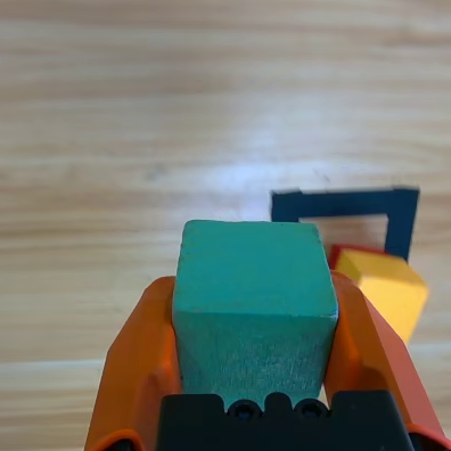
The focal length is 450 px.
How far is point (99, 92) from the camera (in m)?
0.27
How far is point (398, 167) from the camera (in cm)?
30.0
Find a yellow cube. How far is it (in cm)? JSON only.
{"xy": [396, 290], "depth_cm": 24.7}
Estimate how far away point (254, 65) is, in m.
0.27
